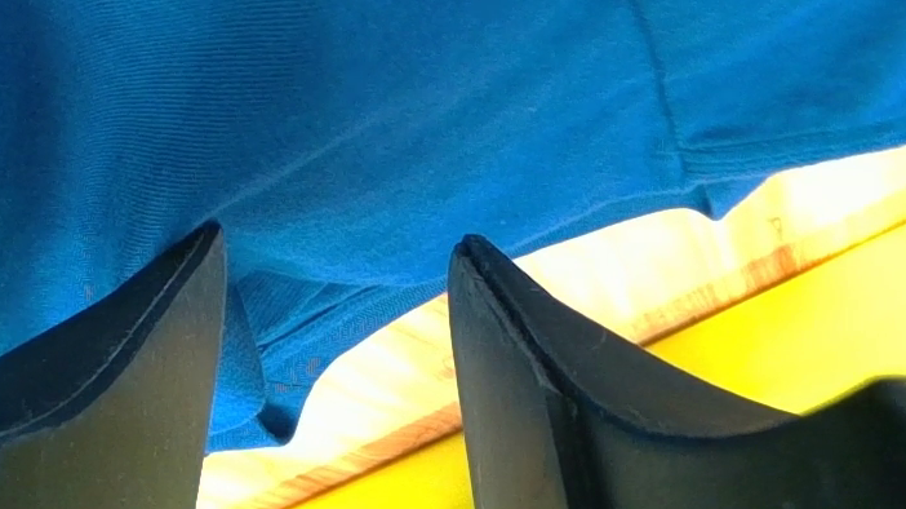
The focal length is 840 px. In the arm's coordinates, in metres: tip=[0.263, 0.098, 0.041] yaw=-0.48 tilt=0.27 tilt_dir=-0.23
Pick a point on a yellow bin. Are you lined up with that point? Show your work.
Yellow bin: at (879, 310)
Spot straight below the gripper: (304, 159)
Error right in the image ≈ 0.171 m
Error up in the image ≈ -0.098 m
Image right, in the arm's axes = (cos(yaw), sin(yaw)) = (cos(-0.48), sin(-0.48)) = (0.887, -0.462)
Image up, in the arm's axes = (-sin(yaw), cos(yaw)) = (0.462, 0.887)
Move = error right × image right + error up × image up = 0.171 × (0.887, -0.462) + (-0.098) × (0.462, 0.887) = (0.106, -0.166) m
Goal = tip + move = (0.263, 0.098) + (0.106, -0.166) = (0.369, -0.068) m
Length of the move = √(0.106² + (-0.166)²) = 0.197 m
Lined up (within 0.02 m)? 0.197 ≥ 0.02, so no
